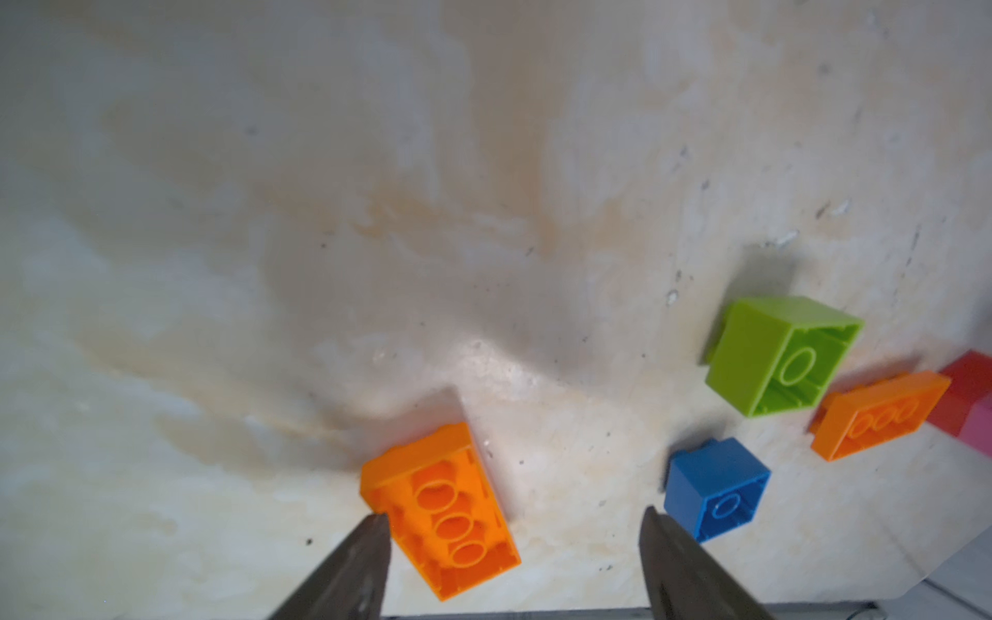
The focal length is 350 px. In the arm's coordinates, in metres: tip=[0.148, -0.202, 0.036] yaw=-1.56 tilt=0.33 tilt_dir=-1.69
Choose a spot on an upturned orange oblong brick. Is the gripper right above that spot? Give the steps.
Upturned orange oblong brick: at (439, 510)
Spot straight below the gripper: (492, 478)
Error right in the picture ≈ -0.017 m
Error up in the picture ≈ -0.003 m
Picture right, in the arm's axes = (cos(yaw), sin(yaw)) = (cos(-1.56), sin(-1.56)) = (0.011, -1.000)
Picture up, in the arm's axes = (-sin(yaw), cos(yaw)) = (1.000, 0.011)
Move = error right × picture right + error up × picture up = -0.017 × (0.011, -1.000) + (-0.003) × (1.000, 0.011) = (-0.003, 0.017) m
Target = tip + move = (0.148, -0.202) + (-0.003, 0.017) = (0.145, -0.185) m
Distance to move = √((-0.003)² + 0.017²) = 0.017 m
Lined up (within 0.02 m)? 0.017 < 0.02, so yes
